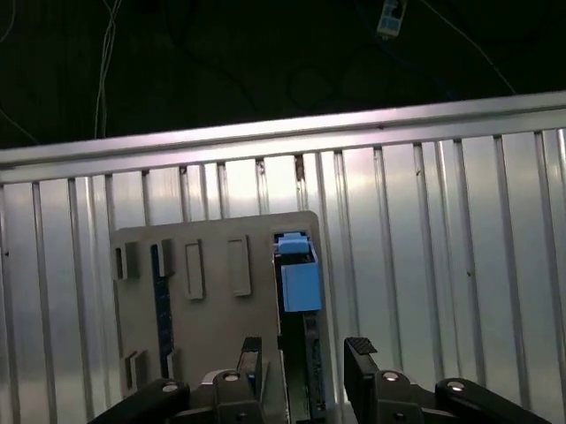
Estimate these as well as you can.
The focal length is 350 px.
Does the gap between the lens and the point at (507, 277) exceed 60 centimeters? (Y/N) N
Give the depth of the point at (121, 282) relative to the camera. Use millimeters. Estimated at 351 millimeters.
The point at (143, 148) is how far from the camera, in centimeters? The point at (143, 148) sits about 36.1 centimeters away.
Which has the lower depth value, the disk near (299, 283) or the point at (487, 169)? Looks like the disk near (299, 283).
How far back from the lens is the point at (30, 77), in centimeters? Close to 122.6 centimeters.
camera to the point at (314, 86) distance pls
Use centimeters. That's 116.1 centimeters.
